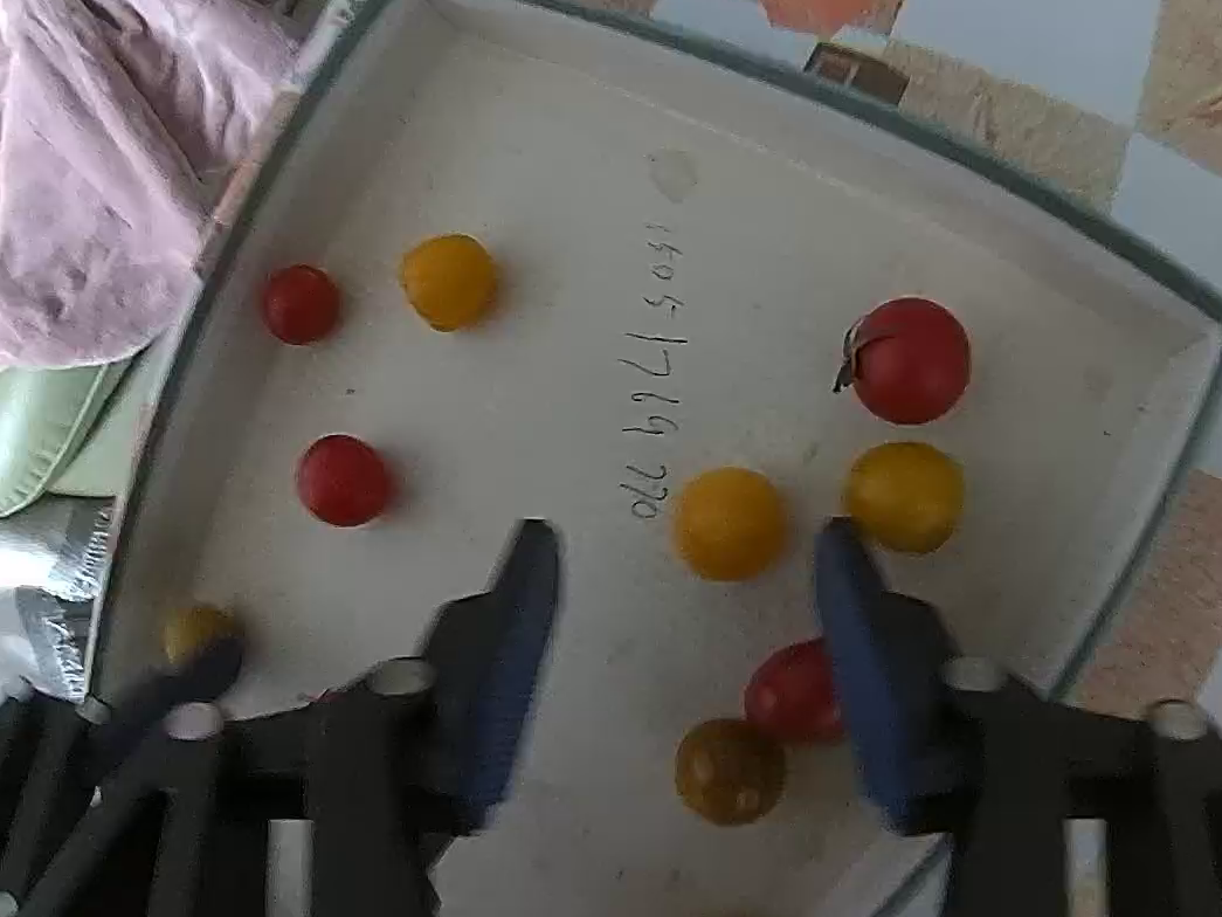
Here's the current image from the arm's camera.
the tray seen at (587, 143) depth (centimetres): 16.6
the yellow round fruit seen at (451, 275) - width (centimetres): 2.2
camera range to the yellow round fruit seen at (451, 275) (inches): 6.1
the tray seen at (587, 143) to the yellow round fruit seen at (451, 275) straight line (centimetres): 4.5
